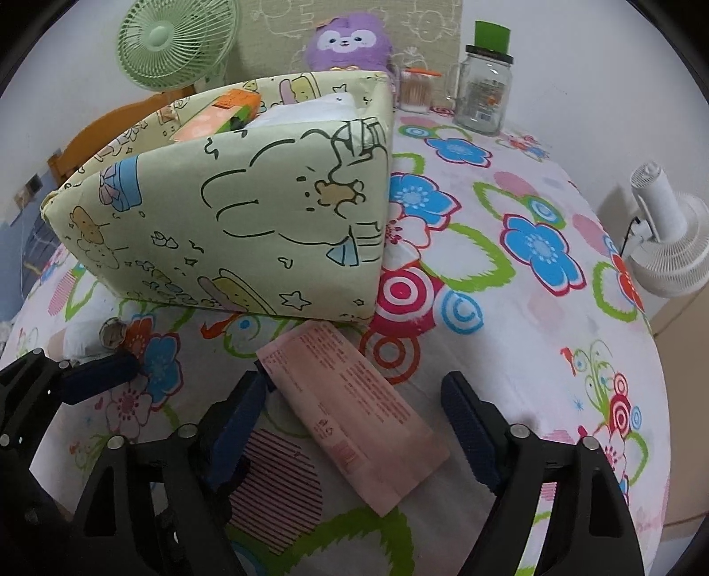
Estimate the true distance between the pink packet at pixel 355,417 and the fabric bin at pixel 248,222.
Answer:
It's about 0.082 m.
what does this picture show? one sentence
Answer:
A robot gripper's view of a pink packet lying on a floral tablecloth in front of a cartoon-print bin.
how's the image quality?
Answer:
A bit soft, but evenly lit and readable
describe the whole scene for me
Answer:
A table with a colorful floral cloth holds a pale yellow bin printed with cartoon characters, with a pink packet lying in front of it. Black gripper parts show at the bottom and left edges. Behind are a green fan, a purple plush toy and a glass jar with a green lid, and a white fan is off to the right.
